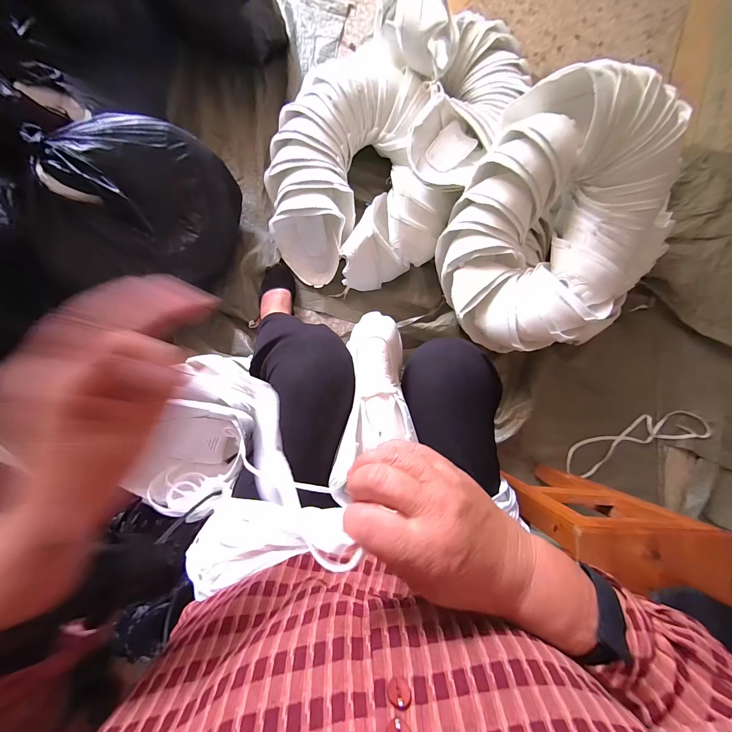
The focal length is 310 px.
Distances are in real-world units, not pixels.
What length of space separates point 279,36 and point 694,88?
4.176 feet

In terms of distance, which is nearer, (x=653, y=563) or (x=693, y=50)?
(x=653, y=563)

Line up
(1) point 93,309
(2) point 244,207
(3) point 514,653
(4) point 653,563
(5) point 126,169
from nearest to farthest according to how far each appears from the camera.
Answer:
1. (1) point 93,309
2. (3) point 514,653
3. (4) point 653,563
4. (5) point 126,169
5. (2) point 244,207

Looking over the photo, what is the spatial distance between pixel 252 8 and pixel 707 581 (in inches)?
54.08

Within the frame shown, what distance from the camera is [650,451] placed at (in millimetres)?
899

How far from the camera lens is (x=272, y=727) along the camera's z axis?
16.1 centimetres

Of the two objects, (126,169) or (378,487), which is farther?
(126,169)

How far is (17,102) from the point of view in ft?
1.98

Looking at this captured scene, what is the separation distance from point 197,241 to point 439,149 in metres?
0.58

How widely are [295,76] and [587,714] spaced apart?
1295mm

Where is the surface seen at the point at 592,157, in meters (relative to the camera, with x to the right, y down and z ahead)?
(0.442, -0.408, 0.615)

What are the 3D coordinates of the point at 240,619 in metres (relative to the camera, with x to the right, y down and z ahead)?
(-0.096, 0.193, 0.239)

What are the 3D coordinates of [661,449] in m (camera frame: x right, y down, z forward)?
(0.844, 0.239, 0.897)

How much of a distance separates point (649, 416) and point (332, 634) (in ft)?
3.54

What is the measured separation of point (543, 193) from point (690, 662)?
28.70 inches

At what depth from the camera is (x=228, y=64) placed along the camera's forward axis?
850mm

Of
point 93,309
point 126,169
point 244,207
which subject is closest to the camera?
point 93,309

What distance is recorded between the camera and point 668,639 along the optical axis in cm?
22.0

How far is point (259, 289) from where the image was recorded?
2.724 ft

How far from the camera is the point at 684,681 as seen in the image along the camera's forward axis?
0.689 feet

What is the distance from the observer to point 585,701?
6.92 inches

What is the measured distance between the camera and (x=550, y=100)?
618 millimetres

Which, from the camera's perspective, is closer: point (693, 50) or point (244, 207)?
point (244, 207)
